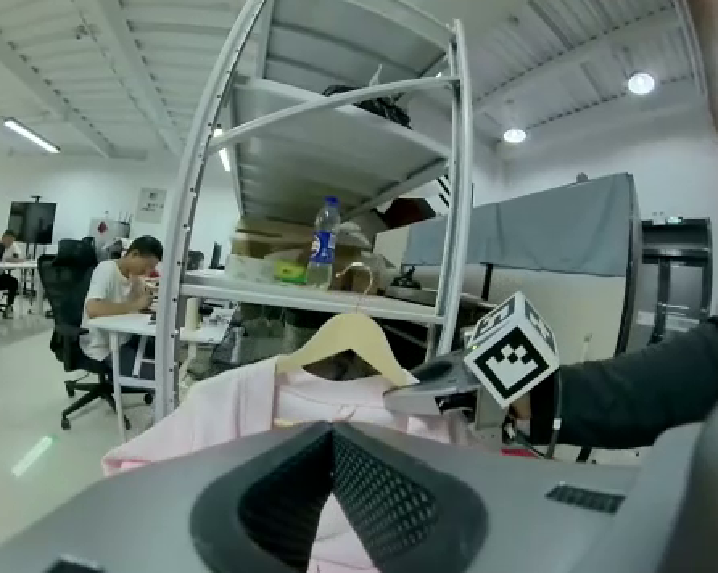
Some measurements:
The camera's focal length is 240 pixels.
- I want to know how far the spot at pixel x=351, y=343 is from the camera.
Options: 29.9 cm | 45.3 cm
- 29.9 cm
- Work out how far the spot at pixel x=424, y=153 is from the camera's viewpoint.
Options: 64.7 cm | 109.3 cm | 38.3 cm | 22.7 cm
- 64.7 cm
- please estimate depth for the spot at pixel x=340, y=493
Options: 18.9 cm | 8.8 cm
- 8.8 cm
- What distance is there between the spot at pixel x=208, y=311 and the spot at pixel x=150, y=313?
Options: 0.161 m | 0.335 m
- 0.335 m
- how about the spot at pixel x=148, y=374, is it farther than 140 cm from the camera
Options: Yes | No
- No
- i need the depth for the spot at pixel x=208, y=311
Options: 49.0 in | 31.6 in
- 49.0 in
